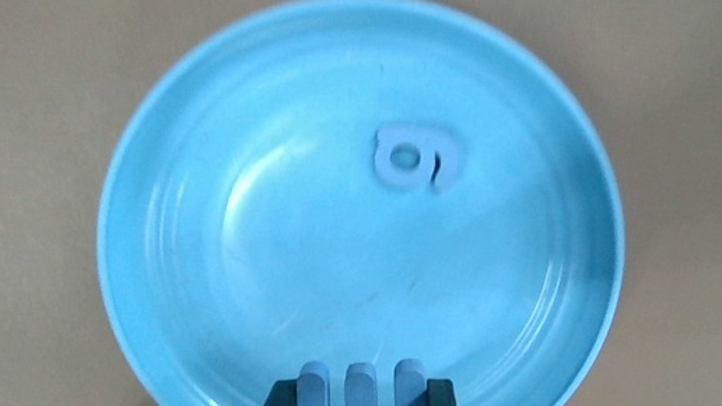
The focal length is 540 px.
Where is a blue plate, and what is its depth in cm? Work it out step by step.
Location: (358, 179)
Edges: (100, 215), (622, 220)
Span in the image = sqrt((622 - 100)^2 + (220 - 215)^2) = 522 px
Actual span: about 19.1 cm
Distance = focal length * actual span / span in the image = 540 * 19.1 / 522 = 19.8 cm
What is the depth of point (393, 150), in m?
0.210
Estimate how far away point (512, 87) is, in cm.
20.0
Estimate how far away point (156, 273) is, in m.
0.216
